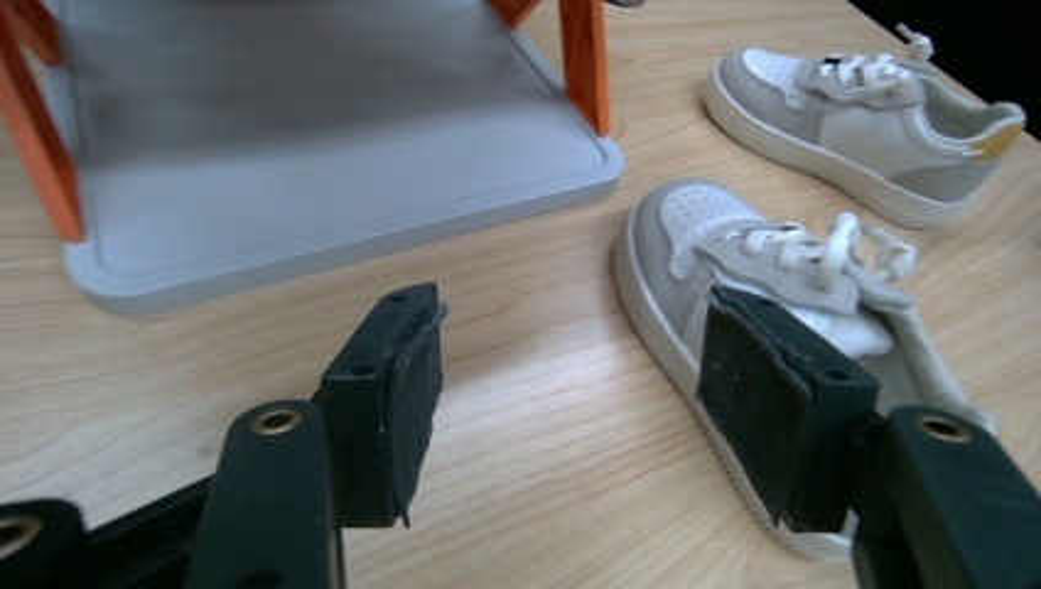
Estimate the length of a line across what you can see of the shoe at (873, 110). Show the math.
Physical size ≈ 14.4 cm
Endpoints: (753, 50), (992, 171)
Apparent size = sqrt((992 - 753)^2 + (171 - 50)^2) = 268 px
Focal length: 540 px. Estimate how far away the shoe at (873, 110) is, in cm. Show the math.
Depth = focal length * physical size / apparent size = 540 * 14.4 / 268 = 29.0 cm
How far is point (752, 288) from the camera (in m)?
0.18
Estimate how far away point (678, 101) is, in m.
0.34
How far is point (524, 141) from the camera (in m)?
0.27
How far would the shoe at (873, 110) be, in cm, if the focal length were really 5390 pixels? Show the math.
Depth = focal length * physical size / apparent size = 5390 * 14.4 / 268 = 289.6 cm
